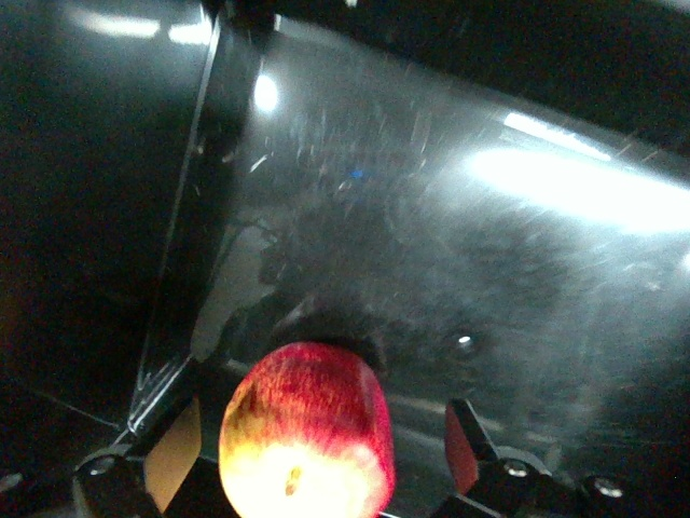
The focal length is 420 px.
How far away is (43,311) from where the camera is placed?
13.1cm

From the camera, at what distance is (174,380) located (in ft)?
0.705

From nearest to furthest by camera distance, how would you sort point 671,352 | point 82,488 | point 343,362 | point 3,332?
1. point 82,488
2. point 3,332
3. point 343,362
4. point 671,352

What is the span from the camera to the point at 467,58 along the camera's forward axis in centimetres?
15.3

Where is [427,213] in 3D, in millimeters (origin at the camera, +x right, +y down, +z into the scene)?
(35, -22, 184)

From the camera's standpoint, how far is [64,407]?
0.157 meters

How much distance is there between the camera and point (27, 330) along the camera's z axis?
127mm

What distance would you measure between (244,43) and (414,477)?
22.3cm

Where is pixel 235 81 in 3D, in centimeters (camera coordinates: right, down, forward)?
(-4.8, -7.7, 17.6)

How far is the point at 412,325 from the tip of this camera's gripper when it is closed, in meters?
0.062

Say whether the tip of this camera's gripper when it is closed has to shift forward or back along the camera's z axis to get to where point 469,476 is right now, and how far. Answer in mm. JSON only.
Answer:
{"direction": "back", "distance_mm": 46}

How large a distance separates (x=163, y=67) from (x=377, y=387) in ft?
0.481

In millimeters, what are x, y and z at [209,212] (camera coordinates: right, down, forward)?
(-64, -24, 191)

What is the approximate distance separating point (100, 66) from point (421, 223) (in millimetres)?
129

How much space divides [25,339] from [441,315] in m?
0.159

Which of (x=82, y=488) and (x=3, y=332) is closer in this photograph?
(x=82, y=488)

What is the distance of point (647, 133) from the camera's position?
0.166 metres

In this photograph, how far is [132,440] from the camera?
0.715ft

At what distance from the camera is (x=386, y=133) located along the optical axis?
17.8cm

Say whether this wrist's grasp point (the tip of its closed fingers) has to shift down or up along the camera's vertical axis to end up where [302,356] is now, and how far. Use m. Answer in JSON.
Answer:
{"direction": "up", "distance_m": 0.025}

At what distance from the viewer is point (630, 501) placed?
0.092 metres

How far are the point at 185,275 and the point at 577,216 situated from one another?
0.180 m

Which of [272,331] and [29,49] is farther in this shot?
[272,331]

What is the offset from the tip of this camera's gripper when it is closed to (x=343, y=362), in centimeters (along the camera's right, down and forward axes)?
(0.8, -2.2, 0.6)

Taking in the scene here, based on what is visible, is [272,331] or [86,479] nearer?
[86,479]

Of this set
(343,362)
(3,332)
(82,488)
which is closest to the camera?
(82,488)

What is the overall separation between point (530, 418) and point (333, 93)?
0.180m
